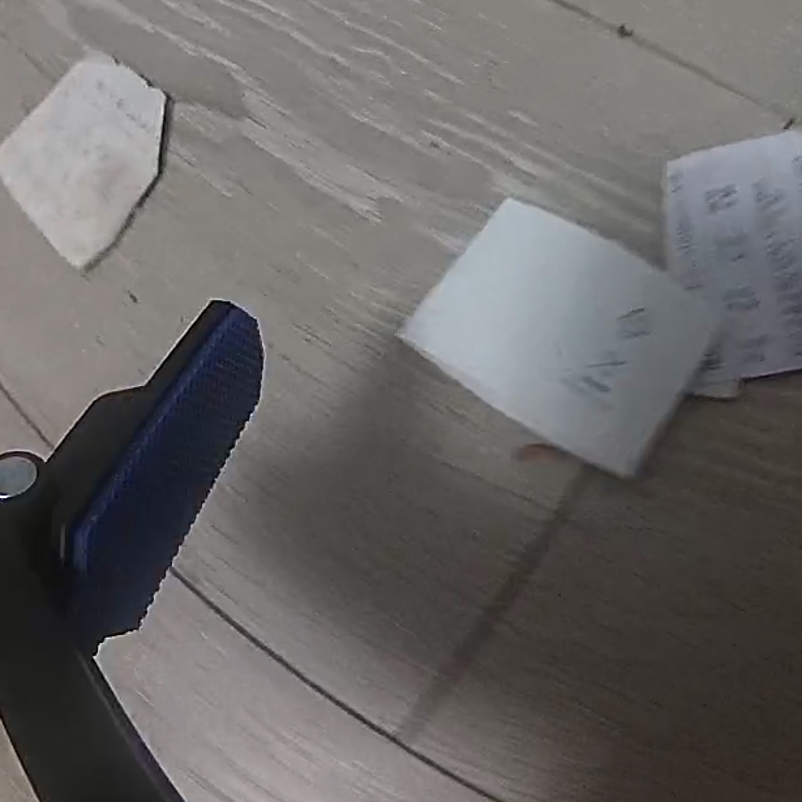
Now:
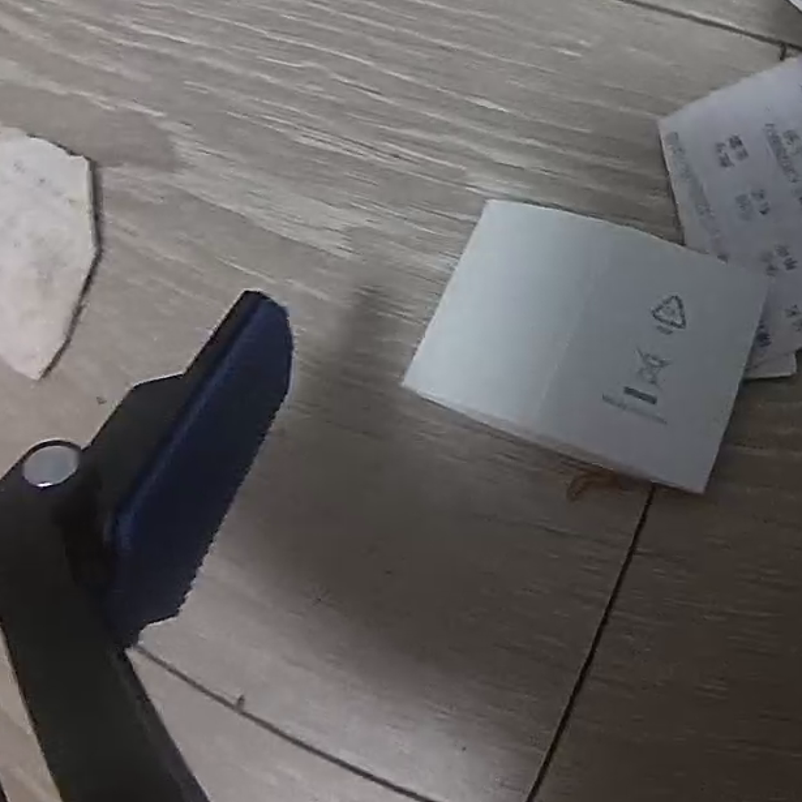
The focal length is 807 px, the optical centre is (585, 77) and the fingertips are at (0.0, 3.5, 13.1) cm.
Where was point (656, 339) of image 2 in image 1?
[618, 341]
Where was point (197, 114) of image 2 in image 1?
[269, 74]
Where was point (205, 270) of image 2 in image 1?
[248, 207]
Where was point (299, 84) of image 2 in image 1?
[362, 67]
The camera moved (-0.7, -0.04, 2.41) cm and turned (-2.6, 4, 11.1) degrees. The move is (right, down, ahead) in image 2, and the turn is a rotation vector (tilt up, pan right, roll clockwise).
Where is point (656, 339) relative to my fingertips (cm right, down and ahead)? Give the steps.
In image 1: (618, 341)
Lens distortion: small
Without the rotation = (618, 341) rotated by (2.6, -4, -11.1) degrees = (608, 295)
Shift in x = 608 - 656 = -48 px
Pixels from centre = 608 - 585 = 23 px
Depth = (focal length * move right - pixels from centre * move ahead) / shift = (807 * (-0.7) - 23 * 2.41) / (-48) = (-564.9 - 55.43) / (-48) = -620.33 / (-48) = 12.9 cm
Right of the camera ≈ 1.2 cm
Down from the camera ≈ 4.4 cm
Offset = (right, down, depth) - fingertips = (1.2, 4.4, 12.9) - (0.0, 3.5, 13.1) = (1.2, 0.9, -0.2) cm
Between the fingers? yes
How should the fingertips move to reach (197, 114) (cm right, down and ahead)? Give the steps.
In image 1: (269, 74)
Lens distortion: too large to triangulate
Estimated depth ≈ 16.5 cm
Right of the camera ≈ -8.7 cm
Down from the camera ≈ 0.8 cm
Offset = (right, down, depth) - fingertips = (-8.7, 0.8, 16.5) - (0.0, 3.5, 13.1) = (-8.7, -2.7, 3.4) cm
Between the fingers? no
